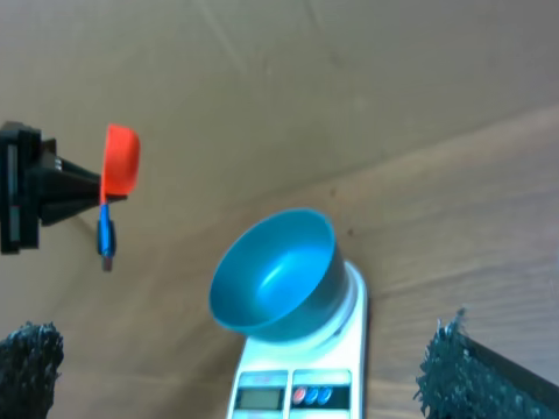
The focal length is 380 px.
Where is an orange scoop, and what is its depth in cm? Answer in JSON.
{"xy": [122, 139], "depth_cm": 32.4}
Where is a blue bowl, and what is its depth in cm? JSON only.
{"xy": [277, 292], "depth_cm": 48.1}
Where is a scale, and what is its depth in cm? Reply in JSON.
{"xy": [298, 382], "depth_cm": 39.2}
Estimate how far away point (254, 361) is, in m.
0.445
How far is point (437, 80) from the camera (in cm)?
52.3
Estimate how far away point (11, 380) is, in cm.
7.5
